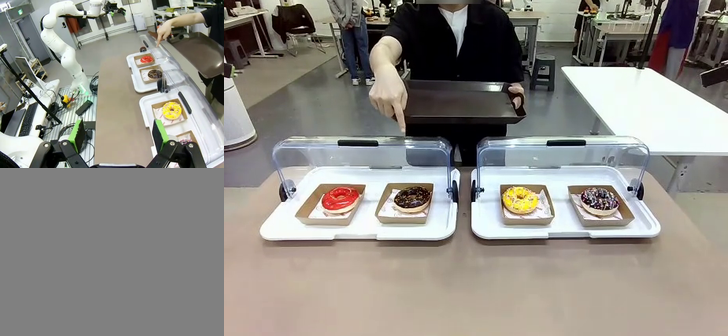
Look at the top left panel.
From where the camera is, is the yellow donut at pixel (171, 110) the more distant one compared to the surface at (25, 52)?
Nope

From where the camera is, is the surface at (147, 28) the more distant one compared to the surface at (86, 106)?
Yep

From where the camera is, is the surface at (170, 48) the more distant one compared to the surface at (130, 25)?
Nope

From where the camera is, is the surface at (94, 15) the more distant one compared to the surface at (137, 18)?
Nope

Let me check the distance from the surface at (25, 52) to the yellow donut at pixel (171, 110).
Approximately 4.08 m

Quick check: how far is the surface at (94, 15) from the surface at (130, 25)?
Approximately 3.49 m

